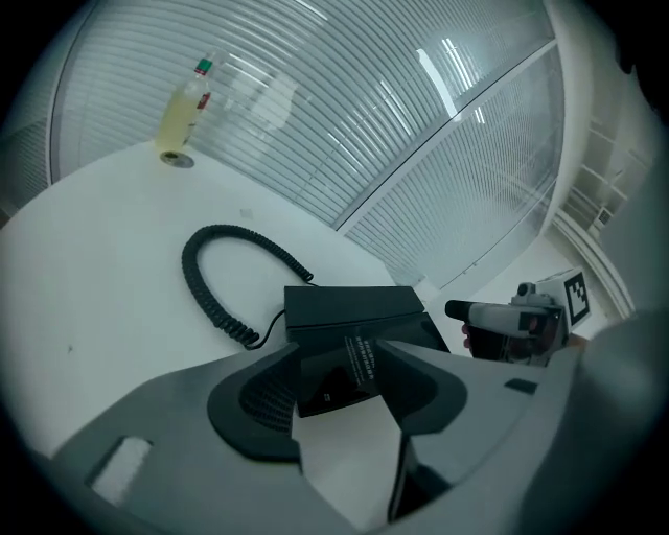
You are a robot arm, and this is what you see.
- depth to the spot at pixel (315, 249) (inches): 12.5
- the spot at pixel (463, 250) minus the spot at pixel (267, 260) depth (inches): 25.3
- distance camera to the phone seen at (350, 315) (inches): 6.0
